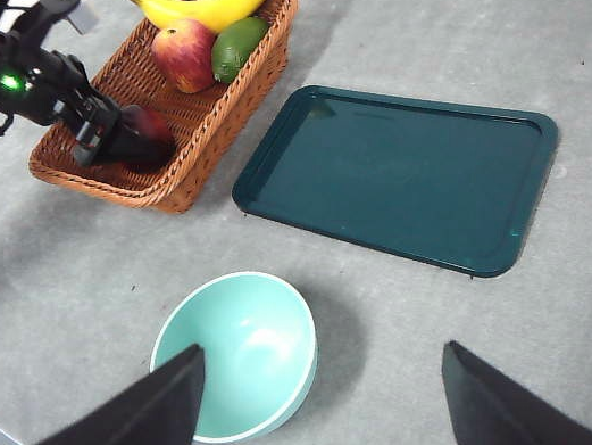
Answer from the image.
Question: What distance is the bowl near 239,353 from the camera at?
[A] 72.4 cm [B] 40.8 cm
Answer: [B] 40.8 cm

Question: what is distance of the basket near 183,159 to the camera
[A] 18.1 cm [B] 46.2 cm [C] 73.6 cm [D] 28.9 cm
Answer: [B] 46.2 cm

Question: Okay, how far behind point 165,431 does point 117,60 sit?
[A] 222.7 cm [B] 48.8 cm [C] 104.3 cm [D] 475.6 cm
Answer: [B] 48.8 cm

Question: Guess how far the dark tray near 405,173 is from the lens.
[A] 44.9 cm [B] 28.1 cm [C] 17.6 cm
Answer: [A] 44.9 cm

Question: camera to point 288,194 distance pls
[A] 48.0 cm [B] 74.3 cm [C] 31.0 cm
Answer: [A] 48.0 cm

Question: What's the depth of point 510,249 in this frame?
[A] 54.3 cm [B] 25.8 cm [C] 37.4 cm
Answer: [C] 37.4 cm

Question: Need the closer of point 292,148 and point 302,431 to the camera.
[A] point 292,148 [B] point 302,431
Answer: [B] point 302,431

